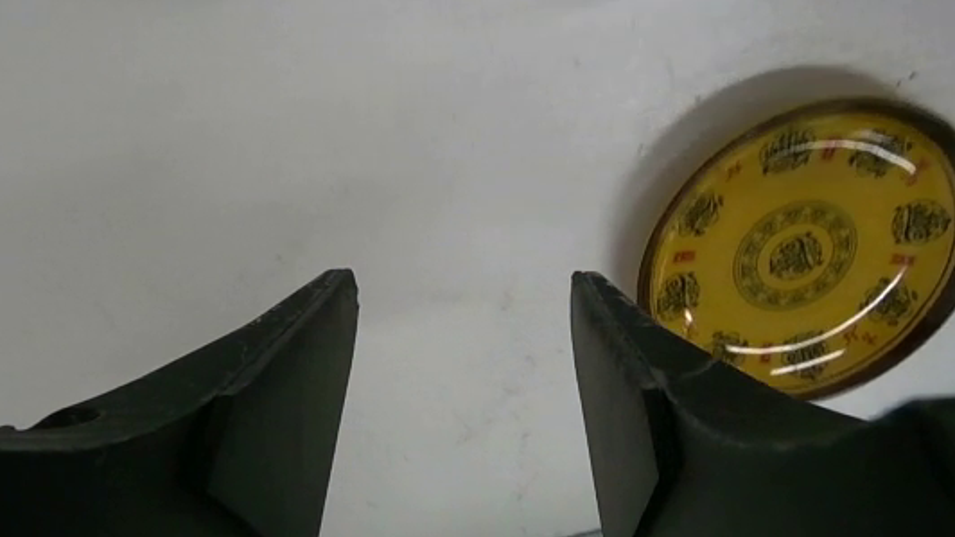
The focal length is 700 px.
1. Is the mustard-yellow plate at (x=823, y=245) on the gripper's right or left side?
right
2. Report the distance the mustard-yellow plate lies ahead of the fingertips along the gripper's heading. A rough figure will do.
10 cm
